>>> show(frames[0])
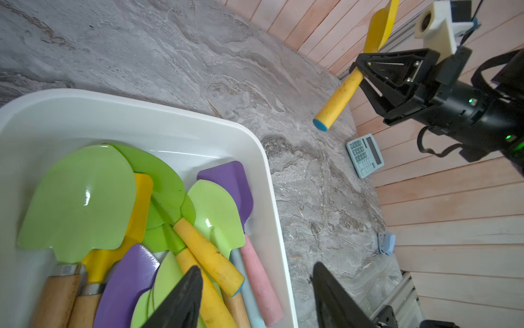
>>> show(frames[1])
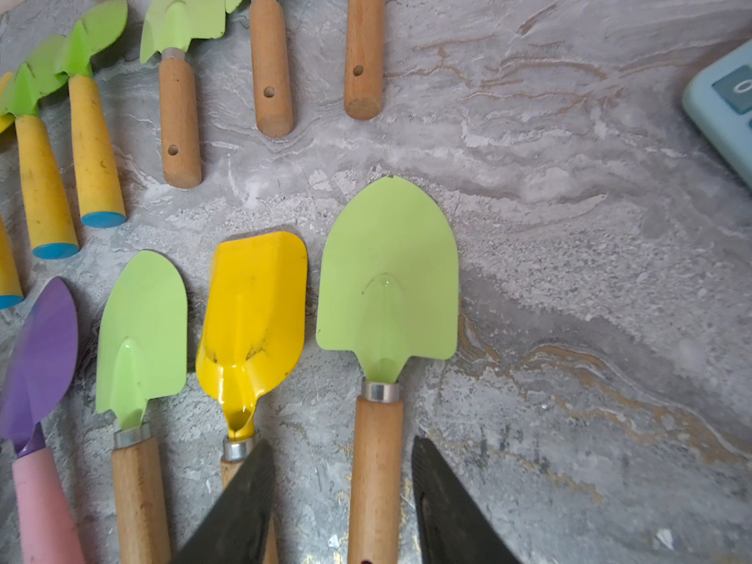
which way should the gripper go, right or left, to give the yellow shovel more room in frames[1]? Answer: Right
